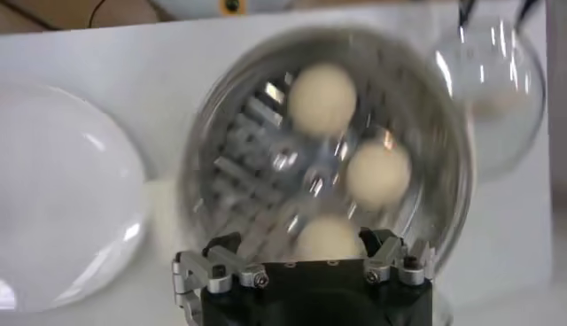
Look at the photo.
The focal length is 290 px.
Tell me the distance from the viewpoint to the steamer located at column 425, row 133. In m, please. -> 0.354 metres
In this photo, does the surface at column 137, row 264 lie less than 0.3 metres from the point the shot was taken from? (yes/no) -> No
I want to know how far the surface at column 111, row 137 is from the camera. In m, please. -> 0.413 metres
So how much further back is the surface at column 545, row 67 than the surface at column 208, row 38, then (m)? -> 0.112 metres
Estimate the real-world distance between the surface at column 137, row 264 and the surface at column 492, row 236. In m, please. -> 0.672 metres
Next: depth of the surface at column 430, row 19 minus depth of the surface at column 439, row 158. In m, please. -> 0.171 metres
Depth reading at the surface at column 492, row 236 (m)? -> 0.592 metres
